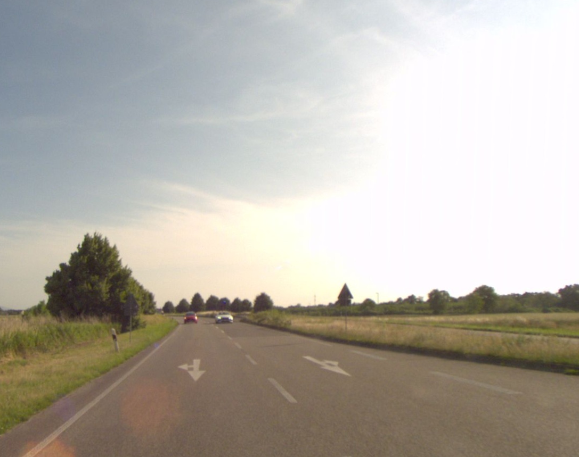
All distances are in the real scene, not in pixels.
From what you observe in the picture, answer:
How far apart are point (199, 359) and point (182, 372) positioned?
9.78 feet

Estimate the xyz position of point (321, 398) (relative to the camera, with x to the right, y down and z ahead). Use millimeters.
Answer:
(551, 3105, 8773)

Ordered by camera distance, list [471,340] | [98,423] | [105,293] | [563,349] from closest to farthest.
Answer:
[98,423]
[563,349]
[471,340]
[105,293]

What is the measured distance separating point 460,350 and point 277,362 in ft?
17.1

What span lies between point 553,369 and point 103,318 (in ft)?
116

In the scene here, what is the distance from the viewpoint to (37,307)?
67.7 meters

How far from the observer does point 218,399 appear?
8656 millimetres

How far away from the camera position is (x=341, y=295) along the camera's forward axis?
77.1 feet

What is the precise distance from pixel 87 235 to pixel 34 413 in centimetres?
3916

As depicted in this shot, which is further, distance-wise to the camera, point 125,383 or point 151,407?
point 125,383

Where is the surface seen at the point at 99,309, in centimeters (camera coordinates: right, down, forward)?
(-1641, 669, 3906)

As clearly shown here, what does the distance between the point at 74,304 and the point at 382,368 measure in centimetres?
3352

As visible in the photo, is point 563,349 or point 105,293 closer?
point 563,349

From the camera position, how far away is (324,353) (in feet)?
57.2

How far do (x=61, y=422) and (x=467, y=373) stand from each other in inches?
367

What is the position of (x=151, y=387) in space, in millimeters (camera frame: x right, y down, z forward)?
(-3105, 3481, 10073)

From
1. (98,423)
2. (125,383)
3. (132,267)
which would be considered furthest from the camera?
(132,267)

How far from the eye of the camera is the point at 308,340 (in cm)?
2361

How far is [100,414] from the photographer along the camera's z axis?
7334 millimetres

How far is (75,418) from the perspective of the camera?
697 centimetres

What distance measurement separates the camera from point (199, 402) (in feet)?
27.1

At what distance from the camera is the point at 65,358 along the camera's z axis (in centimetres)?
1633

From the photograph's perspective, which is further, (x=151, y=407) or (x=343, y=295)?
(x=343, y=295)
